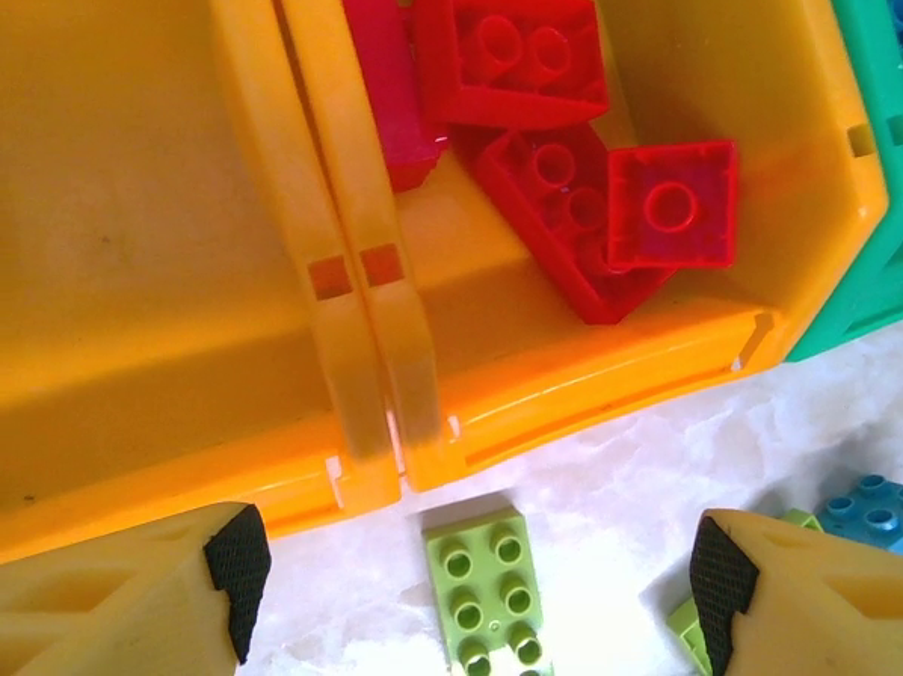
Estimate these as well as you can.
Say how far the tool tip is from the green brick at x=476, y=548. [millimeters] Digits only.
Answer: 95
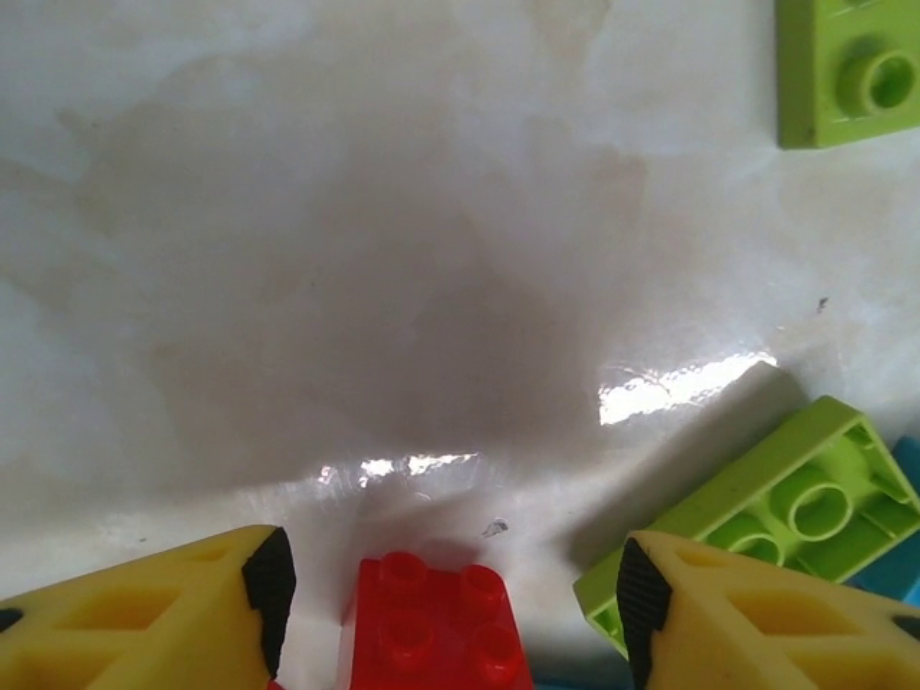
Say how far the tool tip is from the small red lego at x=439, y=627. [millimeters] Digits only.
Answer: 13
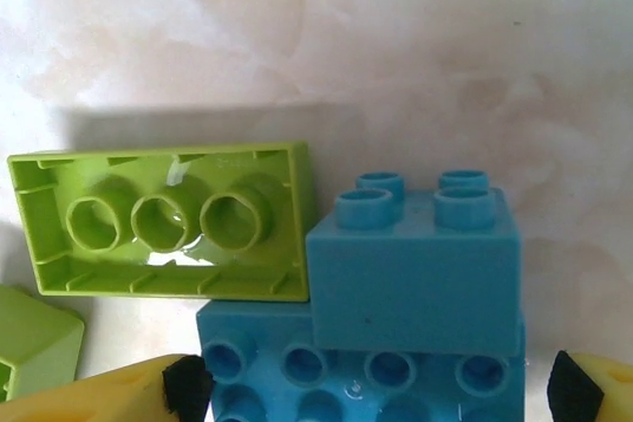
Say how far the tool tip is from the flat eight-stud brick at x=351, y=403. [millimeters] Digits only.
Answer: 7
